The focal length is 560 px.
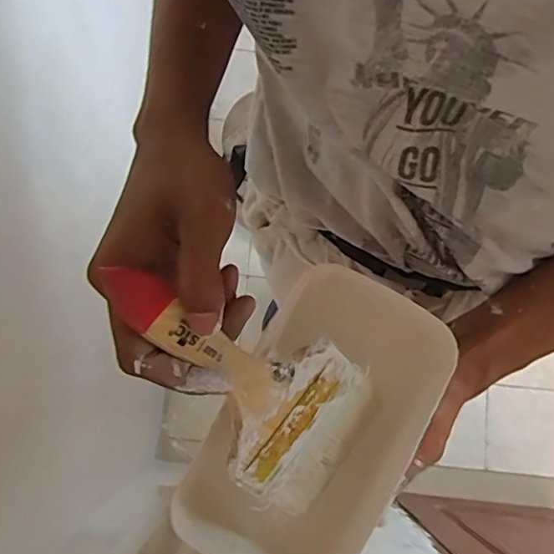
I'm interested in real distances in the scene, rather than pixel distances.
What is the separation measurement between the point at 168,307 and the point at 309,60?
14.8 cm

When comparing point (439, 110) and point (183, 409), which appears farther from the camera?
point (183, 409)

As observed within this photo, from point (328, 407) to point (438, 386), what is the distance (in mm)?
66

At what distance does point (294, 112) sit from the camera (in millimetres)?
390

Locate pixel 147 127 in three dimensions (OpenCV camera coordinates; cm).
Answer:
(-7.2, -8.3, 31.0)

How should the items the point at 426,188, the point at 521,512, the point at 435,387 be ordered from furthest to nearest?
1. the point at 521,512
2. the point at 435,387
3. the point at 426,188

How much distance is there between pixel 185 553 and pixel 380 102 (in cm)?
73.8

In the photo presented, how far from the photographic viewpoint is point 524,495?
1962 mm

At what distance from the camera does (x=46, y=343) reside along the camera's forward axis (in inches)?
33.04

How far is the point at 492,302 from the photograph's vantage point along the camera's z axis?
0.409 metres

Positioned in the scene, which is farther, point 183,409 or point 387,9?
point 183,409

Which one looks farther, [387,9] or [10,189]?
[10,189]

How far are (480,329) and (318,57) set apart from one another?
0.228 meters

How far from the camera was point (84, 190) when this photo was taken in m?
0.887

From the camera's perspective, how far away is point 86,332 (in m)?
0.933

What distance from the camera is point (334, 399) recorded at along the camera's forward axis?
33.8cm

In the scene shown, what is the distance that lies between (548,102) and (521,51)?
0.086 ft

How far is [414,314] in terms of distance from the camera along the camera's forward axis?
0.335 meters

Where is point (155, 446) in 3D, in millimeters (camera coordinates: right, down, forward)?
(-410, 574, 1893)

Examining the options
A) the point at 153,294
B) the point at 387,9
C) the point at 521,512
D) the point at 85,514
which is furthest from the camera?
the point at 521,512

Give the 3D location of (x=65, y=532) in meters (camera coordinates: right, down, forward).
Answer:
(-0.395, 0.478, 1.047)

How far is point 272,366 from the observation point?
0.305 metres

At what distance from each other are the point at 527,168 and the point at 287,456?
0.201 metres
